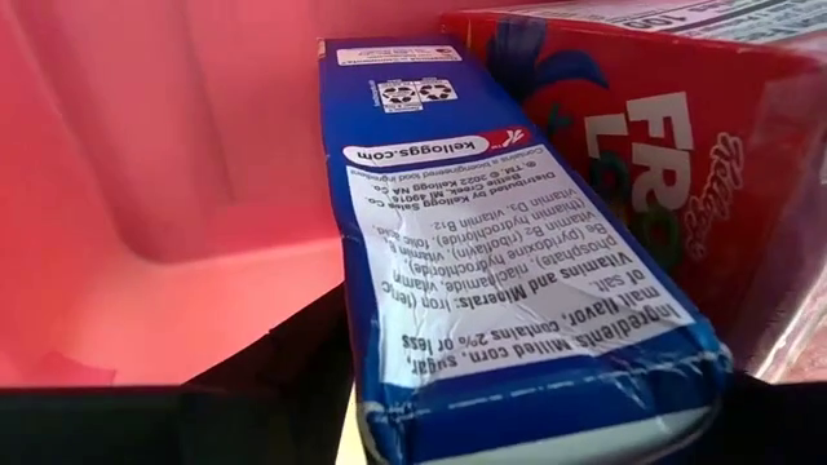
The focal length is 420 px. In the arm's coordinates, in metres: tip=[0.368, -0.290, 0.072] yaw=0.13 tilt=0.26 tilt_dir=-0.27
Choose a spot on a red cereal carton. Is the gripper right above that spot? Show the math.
Red cereal carton: at (669, 89)
Going straight down, the gripper lands at: (394, 196)
Error right in the picture ≈ 0.031 m
Error up in the picture ≈ 0.054 m
Picture right, in the arm's axes = (cos(yaw), sin(yaw)) = (cos(0.13), sin(0.13)) = (0.992, 0.130)
Picture up, in the arm's axes = (-sin(yaw), cos(yaw)) = (-0.130, 0.992)
Move = error right × picture right + error up × picture up = 0.031 × (0.992, 0.130) + 0.054 × (-0.130, 0.992) = (0.024, 0.058) m
New position = tip + move = (0.368, -0.290) + (0.024, 0.058) = (0.392, -0.232) m
Length of the move = √(0.024² + 0.058²) = 0.063 m
Lined up (within 0.02 m)? 0.063 ≥ 0.02, so no
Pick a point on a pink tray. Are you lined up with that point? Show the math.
Pink tray: at (171, 240)
Going straight down, the gripper lands at: (394, 196)
Error right in the picture ≈ -0.089 m
Error up in the picture ≈ -0.011 m
Picture right, in the arm's axes = (cos(yaw), sin(yaw)) = (cos(0.13), sin(0.13)) = (0.992, 0.130)
Picture up, in the arm's axes = (-sin(yaw), cos(yaw)) = (-0.130, 0.992)
Move = error right × picture right + error up × picture up = -0.089 × (0.992, 0.130) + (-0.011) × (-0.130, 0.992) = (-0.087, -0.022) m
New position = tip + move = (0.368, -0.290) + (-0.087, -0.022) = (0.281, -0.312) m
Length of the move = √((-0.087)² + (-0.022)²) = 0.090 m
Lined up (within 0.02 m)? 0.090 ≥ 0.02, so no
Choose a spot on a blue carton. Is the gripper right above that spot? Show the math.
Blue carton: at (544, 357)
Going straight down, the gripper lands at: (394, 196)
Error right in the picture ≈ -0.006 m, after correcting for the viewing angle (in raw pixels, the point is right of the landing spot)
Error up in the picture ≈ 0.027 m, after correcting for the viewing angle (in raw pixels, the point is below the landing spot)
Picture right, in the arm's axes = (cos(yaw), sin(yaw)) = (cos(0.13), sin(0.13)) = (0.992, 0.130)
Picture up, in the arm's axes = (-sin(yaw), cos(yaw)) = (-0.130, 0.992)
Move = error right × picture right + error up × picture up = -0.006 × (0.992, 0.130) + 0.027 × (-0.130, 0.992) = (-0.009, 0.026) m
New position = tip + move = (0.368, -0.290) + (-0.009, 0.026) = (0.359, -0.264) m
Length of the move = √((-0.009)² + 0.026²) = 0.028 m
Lined up (within 0.02 m)? 0.028 ≥ 0.02, so no
